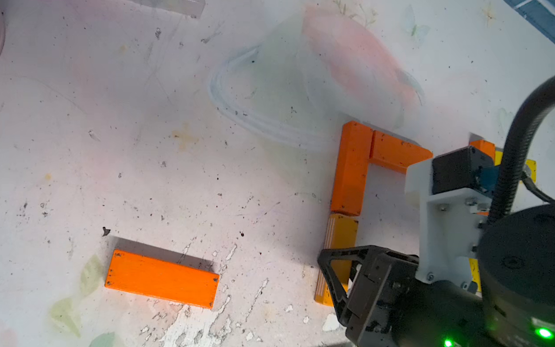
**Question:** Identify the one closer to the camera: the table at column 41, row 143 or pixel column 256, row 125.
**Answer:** the table at column 41, row 143

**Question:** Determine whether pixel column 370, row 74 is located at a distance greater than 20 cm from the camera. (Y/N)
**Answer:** Y

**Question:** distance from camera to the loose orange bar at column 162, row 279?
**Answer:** 21.9 cm

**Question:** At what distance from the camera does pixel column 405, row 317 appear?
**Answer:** 20.7 cm

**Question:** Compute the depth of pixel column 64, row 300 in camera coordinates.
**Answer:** 19.4 cm

